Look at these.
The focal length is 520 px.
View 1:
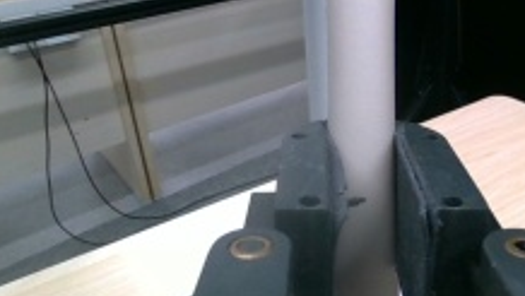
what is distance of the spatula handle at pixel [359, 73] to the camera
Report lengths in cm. 8
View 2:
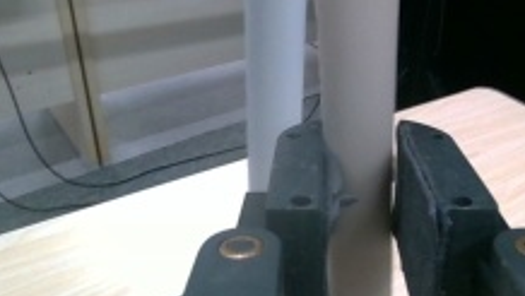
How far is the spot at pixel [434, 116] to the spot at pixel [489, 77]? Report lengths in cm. 102
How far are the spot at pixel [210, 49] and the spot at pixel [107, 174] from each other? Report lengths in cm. 49
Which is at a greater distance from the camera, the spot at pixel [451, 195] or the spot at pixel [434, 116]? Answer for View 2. spot at pixel [434, 116]
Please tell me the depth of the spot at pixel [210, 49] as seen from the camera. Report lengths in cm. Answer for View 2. 162
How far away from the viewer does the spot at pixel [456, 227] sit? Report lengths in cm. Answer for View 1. 7
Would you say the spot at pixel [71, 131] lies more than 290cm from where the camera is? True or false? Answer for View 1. False.
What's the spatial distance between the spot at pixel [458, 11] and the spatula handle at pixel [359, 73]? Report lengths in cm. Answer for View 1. 170
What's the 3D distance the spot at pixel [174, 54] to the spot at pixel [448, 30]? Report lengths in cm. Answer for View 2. 85
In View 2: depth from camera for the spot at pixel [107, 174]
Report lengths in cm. 161
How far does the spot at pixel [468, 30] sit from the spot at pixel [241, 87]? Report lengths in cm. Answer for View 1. 77
